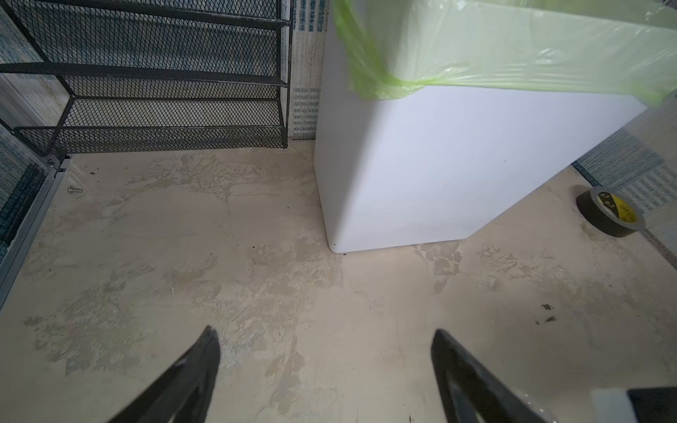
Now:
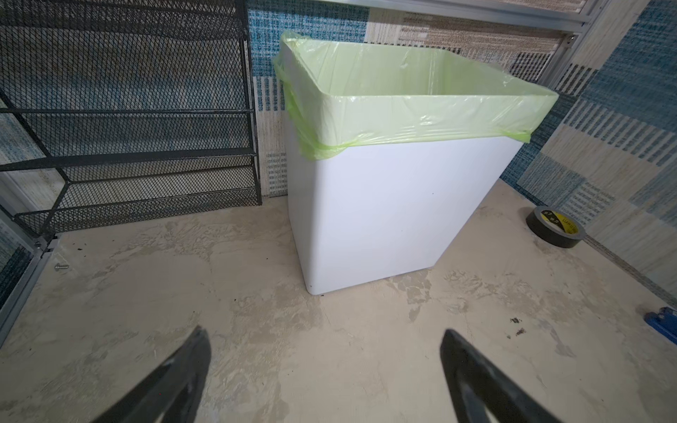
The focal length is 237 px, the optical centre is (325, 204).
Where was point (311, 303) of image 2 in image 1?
[333, 261]
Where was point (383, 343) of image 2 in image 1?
[404, 311]
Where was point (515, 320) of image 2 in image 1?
[547, 307]
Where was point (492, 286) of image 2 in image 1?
[526, 267]
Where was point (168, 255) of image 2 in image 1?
[184, 190]
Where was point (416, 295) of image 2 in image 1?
[445, 267]
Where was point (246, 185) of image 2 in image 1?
[269, 123]
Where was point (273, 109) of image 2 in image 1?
[308, 29]
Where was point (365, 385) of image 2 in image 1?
[382, 350]
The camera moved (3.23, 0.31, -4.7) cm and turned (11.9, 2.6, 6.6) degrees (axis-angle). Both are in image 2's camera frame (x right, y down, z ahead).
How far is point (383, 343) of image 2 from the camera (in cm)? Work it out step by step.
Same point in image 1: (404, 311)
Lens distortion: small, but non-square pixels can throw off triangulation
Estimated depth ≈ 36.4 cm
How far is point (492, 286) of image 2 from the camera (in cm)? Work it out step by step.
Same point in image 1: (526, 267)
Lens distortion: small
With the camera's turn undone = (526, 267) rotated by (-11.9, -2.6, -6.6) degrees = (530, 295)
Disparity in x = 530 - 492 = 38 px
Pixels from centre = 530 - 325 = 205 px
Depth = (focal length · move right - pixels from centre · move ahead) / disparity = (237 · 3.23 - 205 · (-4.7)) / 38 = (765.51 - (-963.5)) / 38 = 1729.01 / 38 = 45.5 cm
